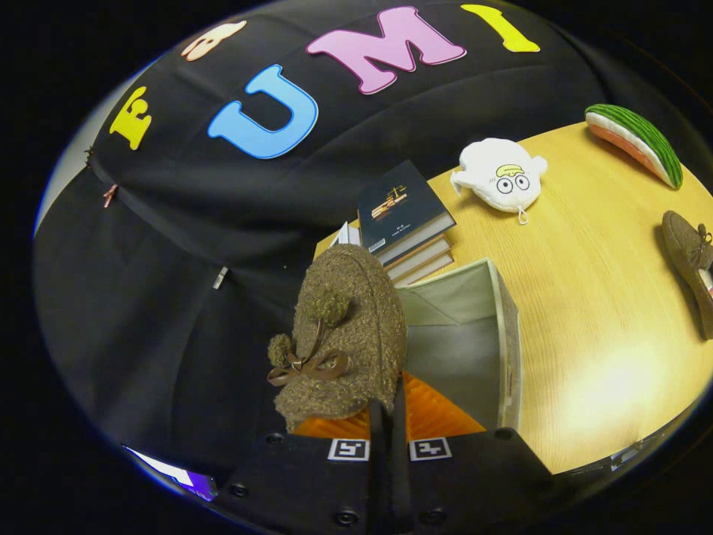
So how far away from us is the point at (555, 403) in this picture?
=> Maybe 18.3 centimetres.
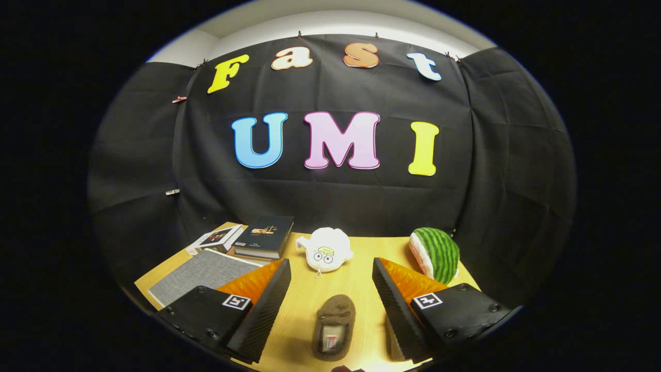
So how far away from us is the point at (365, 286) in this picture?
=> Maybe 44.4 centimetres.
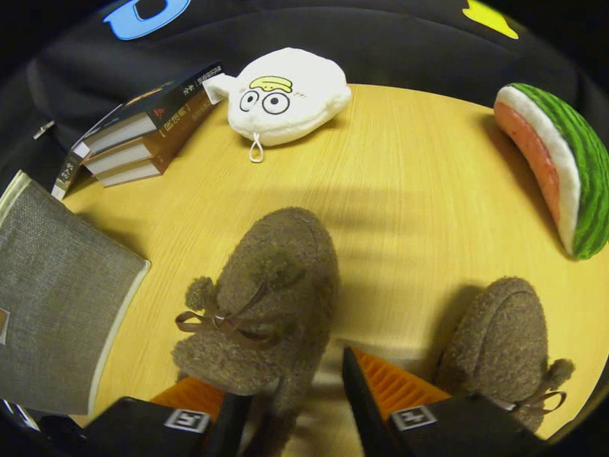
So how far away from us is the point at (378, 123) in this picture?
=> Maybe 33.4 centimetres.
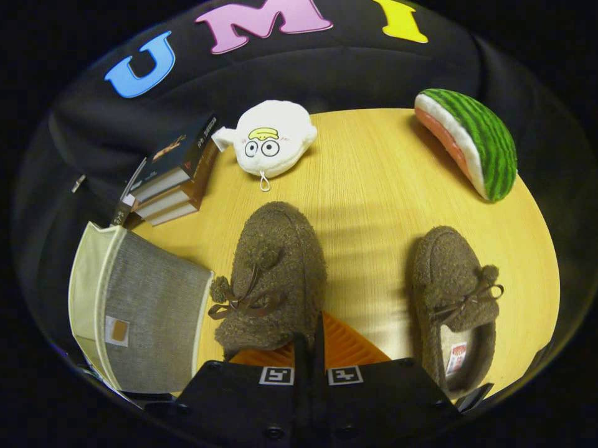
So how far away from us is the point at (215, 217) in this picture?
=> Maybe 37.3 centimetres.
